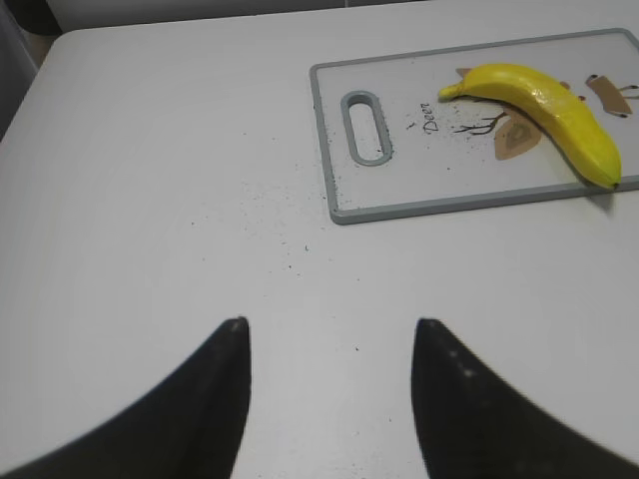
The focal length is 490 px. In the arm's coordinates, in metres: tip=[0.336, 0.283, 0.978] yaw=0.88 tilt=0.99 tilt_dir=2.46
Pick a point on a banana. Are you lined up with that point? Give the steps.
Banana: pixel (522, 87)
Spot straight below the gripper: below the picture
Offset right in the picture ≈ 0.182 m
Offset up in the picture ≈ 0.337 m
Picture right, in the arm's axes = (cos(yaw), sin(yaw)) = (cos(0.88), sin(0.88)) = (0.637, 0.771)
Picture up, in the arm's axes = (-sin(yaw), cos(yaw)) = (-0.771, 0.637)
Move = offset right * picture right + offset up * picture up = 0.182 * (0.637, 0.771) + 0.337 * (-0.771, 0.637) = (-0.144, 0.355) m
Target = tip + move = (0.336, 0.283) + (-0.144, 0.355) = (0.192, 0.638) m
Distance to move = sqrt((-0.144)^2 + 0.355^2) = 0.383 m
Lined up (within 0.02 m)? 0.383 >= 0.02, so no
